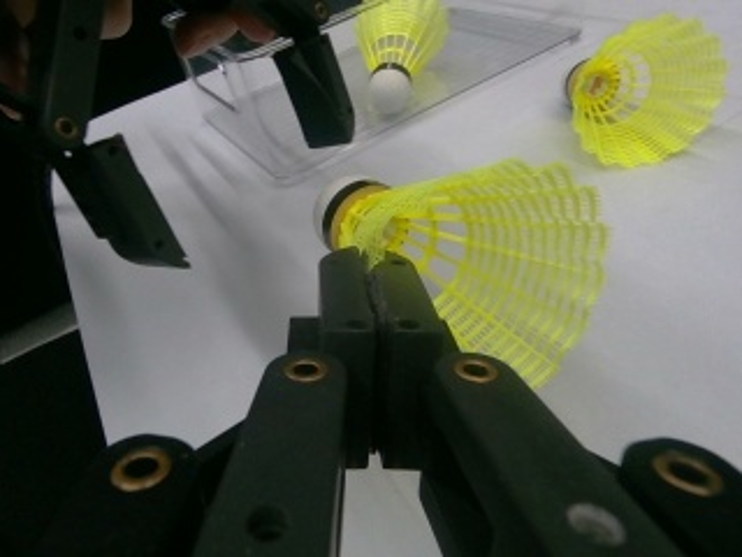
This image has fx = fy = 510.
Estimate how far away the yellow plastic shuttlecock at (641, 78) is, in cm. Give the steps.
True size ≈ 6.0 cm
Endpoints: (614, 38), (685, 144)
Size in the image = √((685 − 614)² + (144 − 38)²) = 128 px
Depth = focal length × true size / size in the image = 510 × 6.0 / 128 = 23.9 cm
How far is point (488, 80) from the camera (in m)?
0.335
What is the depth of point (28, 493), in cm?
25.4
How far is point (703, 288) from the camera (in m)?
0.179
